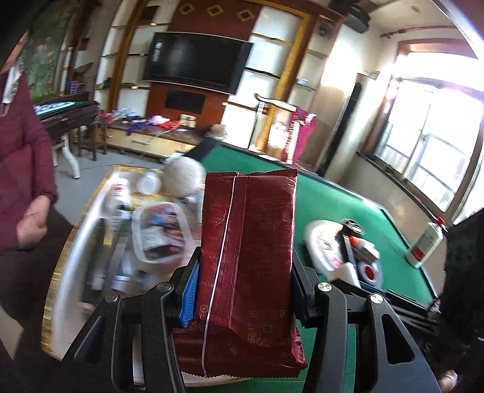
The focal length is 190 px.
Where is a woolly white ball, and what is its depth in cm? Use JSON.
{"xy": [184, 173], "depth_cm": 25.9}
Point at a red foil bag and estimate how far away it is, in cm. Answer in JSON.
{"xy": [244, 333], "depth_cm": 7.9}
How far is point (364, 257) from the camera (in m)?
0.324
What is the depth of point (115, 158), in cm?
162.0
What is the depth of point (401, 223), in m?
1.090
